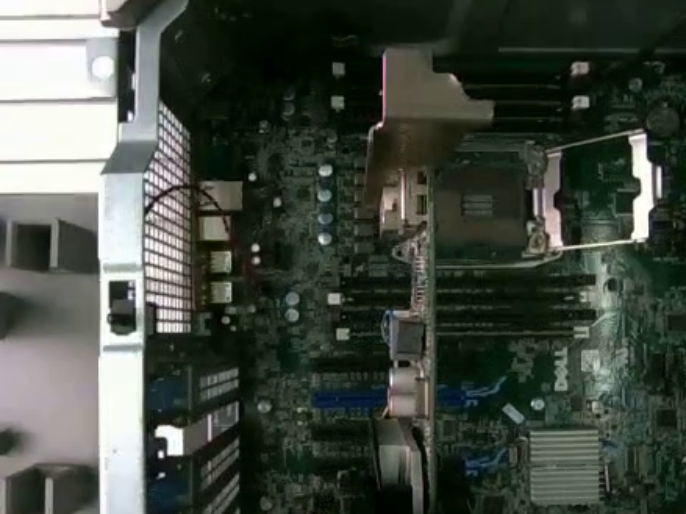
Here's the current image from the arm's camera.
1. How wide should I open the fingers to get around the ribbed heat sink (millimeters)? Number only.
43
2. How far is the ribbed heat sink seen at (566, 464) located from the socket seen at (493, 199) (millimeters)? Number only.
164
